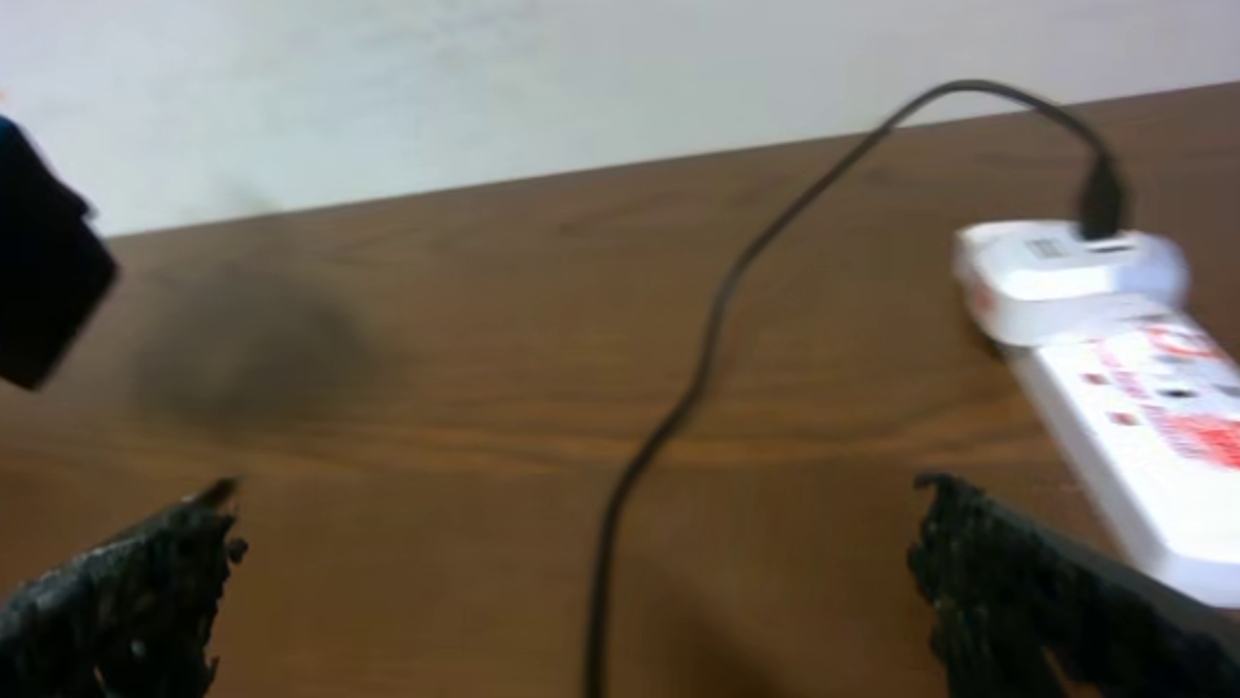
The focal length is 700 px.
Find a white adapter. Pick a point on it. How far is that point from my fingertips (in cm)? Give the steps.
Where the fingertips would meet: pixel (551, 563), depth ≈ 9.5 cm
White adapter: pixel (1137, 387), depth ≈ 26.4 cm
Forward = object depth - fingertip depth = 26.4 - 9.5 = 16.9 cm
Right of the fingertips ≈ 22.3 cm
Down from the fingertips ≈ -0.3 cm
Straight-line distance = √(forward² + right² + down²) = √(16.9² + 22.3² + (-0.3)²) = 28.0 cm
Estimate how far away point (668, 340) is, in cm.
39.0
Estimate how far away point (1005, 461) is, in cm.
27.6
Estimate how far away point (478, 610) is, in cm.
27.8
